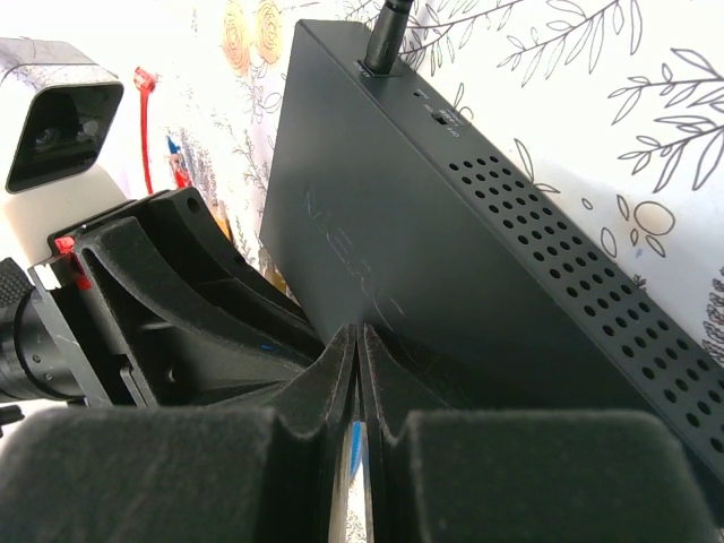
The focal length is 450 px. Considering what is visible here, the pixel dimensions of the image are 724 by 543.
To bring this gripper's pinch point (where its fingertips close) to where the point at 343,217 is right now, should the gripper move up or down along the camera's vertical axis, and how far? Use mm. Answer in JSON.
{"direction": "up", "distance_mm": 38}

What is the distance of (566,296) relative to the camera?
0.296ft

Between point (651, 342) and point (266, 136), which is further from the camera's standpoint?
point (266, 136)

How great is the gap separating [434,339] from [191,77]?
0.267 m

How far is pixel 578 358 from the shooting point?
0.088m

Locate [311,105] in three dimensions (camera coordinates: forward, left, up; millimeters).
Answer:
(140, 16, 54)

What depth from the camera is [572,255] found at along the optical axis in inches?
3.89

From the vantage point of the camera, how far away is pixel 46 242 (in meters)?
0.154

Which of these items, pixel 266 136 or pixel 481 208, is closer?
pixel 481 208

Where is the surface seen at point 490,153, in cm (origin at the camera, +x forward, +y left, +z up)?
(11.6, -3.3, 3.2)

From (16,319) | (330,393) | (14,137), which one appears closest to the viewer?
(330,393)

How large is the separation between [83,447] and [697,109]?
106 mm

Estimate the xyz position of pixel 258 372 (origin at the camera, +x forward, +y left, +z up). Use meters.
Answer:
(0.170, 0.040, -0.037)

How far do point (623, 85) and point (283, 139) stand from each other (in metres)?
0.109

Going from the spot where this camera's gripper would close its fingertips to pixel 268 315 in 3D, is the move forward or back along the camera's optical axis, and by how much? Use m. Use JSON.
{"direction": "forward", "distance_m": 0.038}

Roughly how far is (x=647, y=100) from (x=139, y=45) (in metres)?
0.422

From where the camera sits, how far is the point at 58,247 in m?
0.153

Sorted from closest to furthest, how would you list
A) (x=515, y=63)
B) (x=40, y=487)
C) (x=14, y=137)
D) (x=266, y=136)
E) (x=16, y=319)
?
(x=40, y=487), (x=515, y=63), (x=14, y=137), (x=16, y=319), (x=266, y=136)

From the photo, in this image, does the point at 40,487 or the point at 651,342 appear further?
the point at 651,342

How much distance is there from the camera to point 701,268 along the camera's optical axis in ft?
0.289

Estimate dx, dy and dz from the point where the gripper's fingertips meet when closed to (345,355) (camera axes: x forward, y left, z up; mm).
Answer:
(-35, 3, -1)

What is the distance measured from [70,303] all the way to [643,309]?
173 millimetres

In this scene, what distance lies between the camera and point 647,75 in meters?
0.087

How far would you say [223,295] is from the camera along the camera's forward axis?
0.610 ft

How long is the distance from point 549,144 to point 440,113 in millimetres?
31

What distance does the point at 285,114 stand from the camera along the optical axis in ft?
0.508

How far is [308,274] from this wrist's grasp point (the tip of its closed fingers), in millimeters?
38
